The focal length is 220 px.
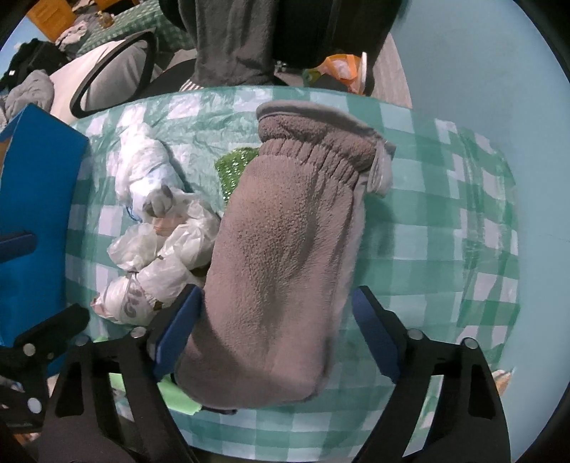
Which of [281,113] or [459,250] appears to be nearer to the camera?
[281,113]

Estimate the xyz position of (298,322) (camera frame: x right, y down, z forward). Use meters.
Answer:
(0.013, 0.051, 0.116)

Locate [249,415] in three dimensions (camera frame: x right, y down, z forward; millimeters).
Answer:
(-25, 173, 151)

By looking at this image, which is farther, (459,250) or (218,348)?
(459,250)

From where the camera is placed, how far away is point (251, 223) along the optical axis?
10.2 centimetres

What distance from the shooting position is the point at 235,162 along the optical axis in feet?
0.50

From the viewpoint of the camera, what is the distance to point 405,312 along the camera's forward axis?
0.506 feet

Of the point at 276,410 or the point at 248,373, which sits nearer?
the point at 248,373

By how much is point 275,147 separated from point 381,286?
0.13 meters

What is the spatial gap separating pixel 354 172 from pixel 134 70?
48.14 inches

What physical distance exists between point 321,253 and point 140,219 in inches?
5.41

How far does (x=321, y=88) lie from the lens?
25.4cm

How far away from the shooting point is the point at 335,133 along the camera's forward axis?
0.330ft

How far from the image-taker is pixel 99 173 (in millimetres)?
178

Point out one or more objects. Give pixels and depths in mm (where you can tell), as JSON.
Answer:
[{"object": "orange packet", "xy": [341, 67], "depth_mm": 553}, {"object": "grey fleece mitten", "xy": [285, 267], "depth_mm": 108}, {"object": "pale blue wall", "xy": [480, 71]}, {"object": "office chair", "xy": [106, 71]}, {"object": "green checked tablecloth", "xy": [427, 232], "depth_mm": 160}]

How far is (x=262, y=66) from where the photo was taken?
0.35m

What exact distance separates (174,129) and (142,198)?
8.7 cm

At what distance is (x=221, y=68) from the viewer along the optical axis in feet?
1.30
